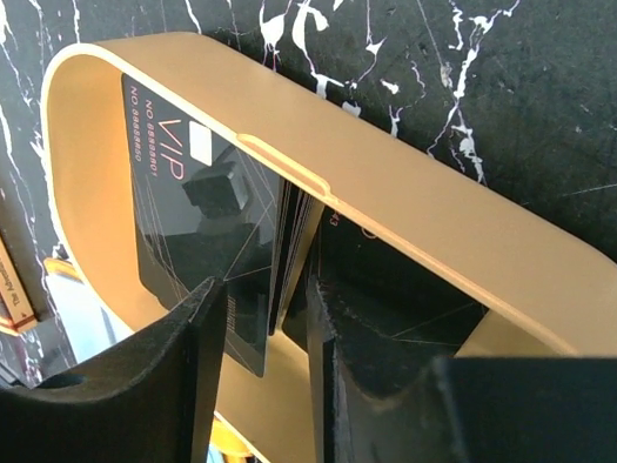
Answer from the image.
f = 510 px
Please report the distance between the lens and the point at <60, 232>. -> 0.185 metres or so.
Which of these two is further from the camera: the point at <402, 214>, the point at <326, 217>? -> The point at <326, 217> is more distant.
From the camera, how far is the point at <592, 462>? -> Roughly 0.030 metres.
Say the depth of the point at <381, 289>. -> The point at <381, 289> sits about 0.153 metres away.
So how far is the point at <574, 267> from the point at <300, 37>? -> About 0.092 metres apart.
Depth to the point at <574, 267>, please. -> The depth is 0.101 metres.
What depth does the camera see the point at <300, 37> at? -> Somewhere near 0.142 metres.
